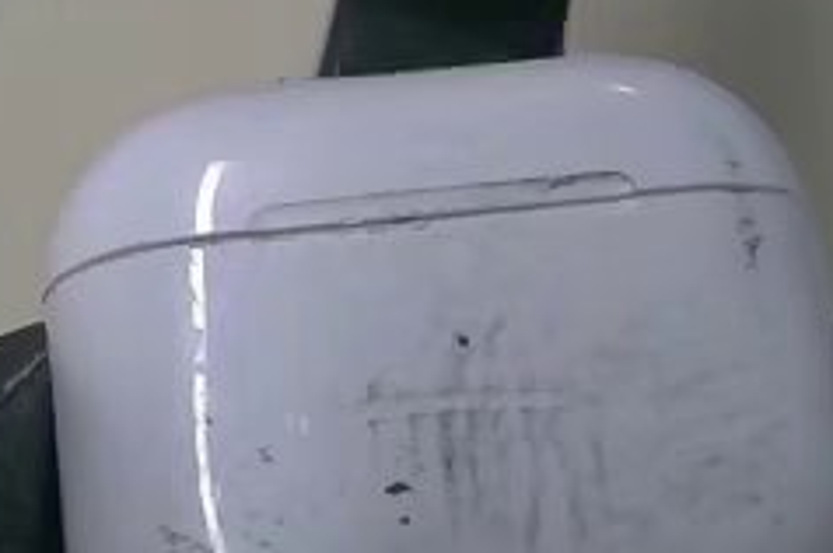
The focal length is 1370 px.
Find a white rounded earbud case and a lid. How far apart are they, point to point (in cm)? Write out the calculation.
White rounded earbud case: at (460, 421), depth ≈ 8.2 cm
Lid: at (568, 131), depth ≈ 8.9 cm
Gap in the image plane ≈ 2.0 cm
Depth gap = 8.9 - 8.2 = 0.7 cm
Total distance = √(gap in the image plane² + depth gap²) = √(2.0² + 0.7²) = 2.1 cm
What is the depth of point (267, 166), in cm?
8.9
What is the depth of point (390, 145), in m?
0.09
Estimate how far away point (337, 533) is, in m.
0.08
